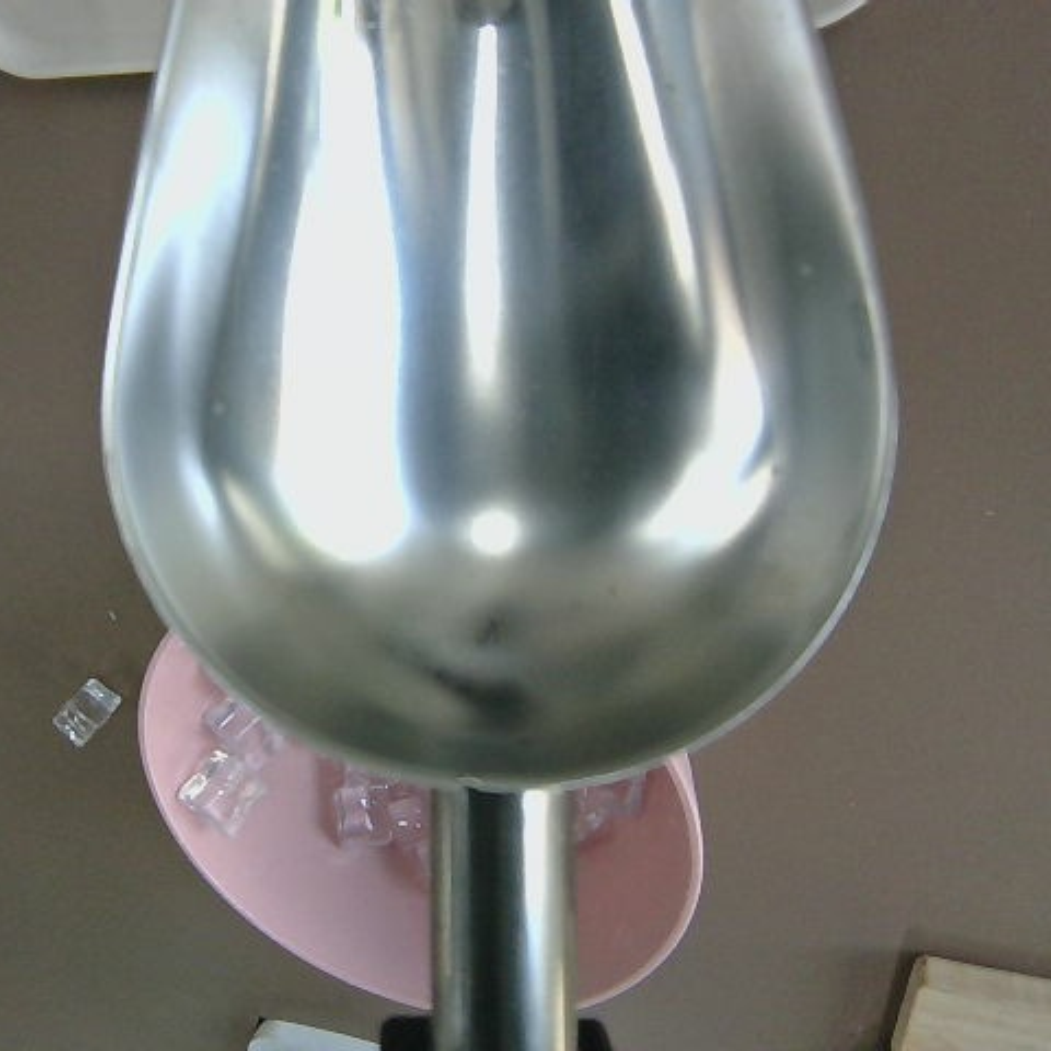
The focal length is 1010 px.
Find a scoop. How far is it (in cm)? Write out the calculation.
Position in the image: (498, 410)
Edge pixels: (121, 525), (876, 525)
Apparent span = 876 - 121 = 755 px
True span ≈ 10.7 cm
Distance = focal length × true span / apparent span = 1010 × 10.7 / 755 = 14.3 cm
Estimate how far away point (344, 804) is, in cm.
42.3
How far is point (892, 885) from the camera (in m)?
0.41
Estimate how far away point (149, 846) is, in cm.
56.4
